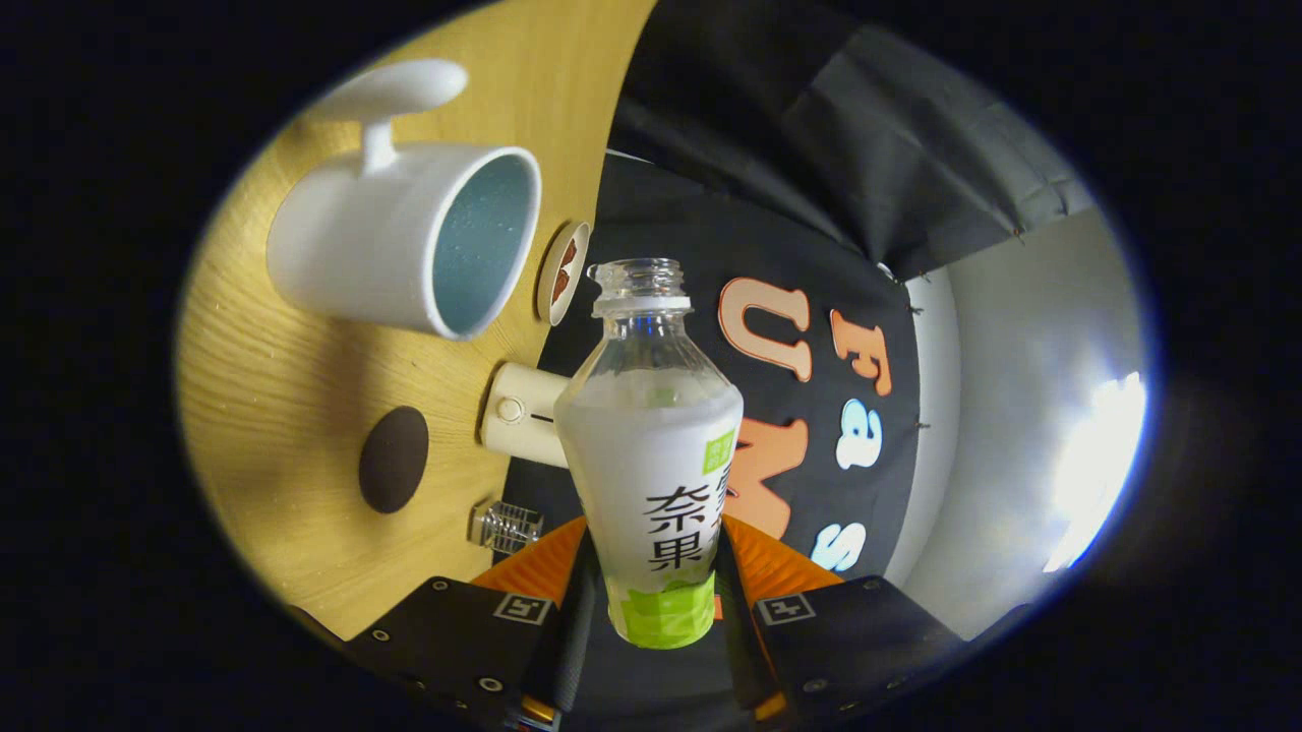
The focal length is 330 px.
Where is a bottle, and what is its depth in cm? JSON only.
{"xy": [648, 403], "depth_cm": 8.4}
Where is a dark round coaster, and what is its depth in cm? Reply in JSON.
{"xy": [395, 450], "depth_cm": 19.9}
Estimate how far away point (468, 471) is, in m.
0.354
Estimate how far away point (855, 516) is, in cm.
82.9
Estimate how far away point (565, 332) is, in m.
0.682
